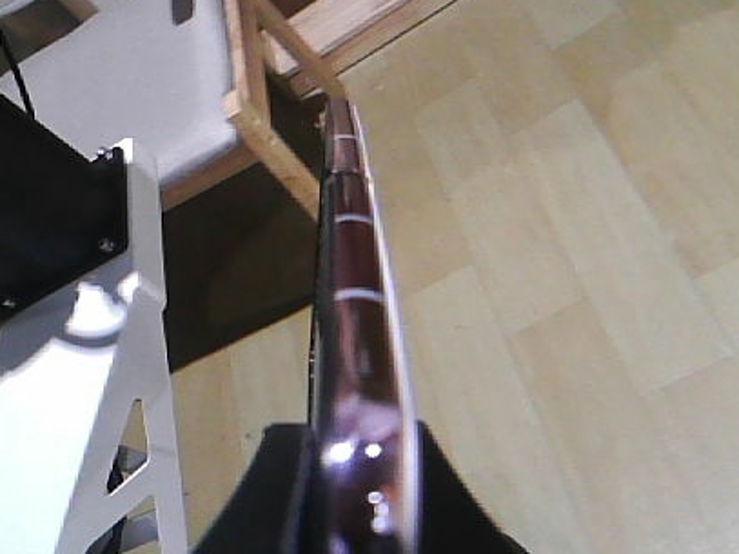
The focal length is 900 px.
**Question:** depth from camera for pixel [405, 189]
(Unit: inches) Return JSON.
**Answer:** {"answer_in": 59.1}

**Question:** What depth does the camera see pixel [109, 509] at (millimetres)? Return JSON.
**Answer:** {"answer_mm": 486}

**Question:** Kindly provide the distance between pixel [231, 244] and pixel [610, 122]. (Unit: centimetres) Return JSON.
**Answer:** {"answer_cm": 70.9}

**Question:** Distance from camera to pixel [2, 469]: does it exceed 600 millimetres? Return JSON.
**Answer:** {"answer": false}

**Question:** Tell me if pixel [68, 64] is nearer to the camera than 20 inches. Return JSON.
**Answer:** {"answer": false}

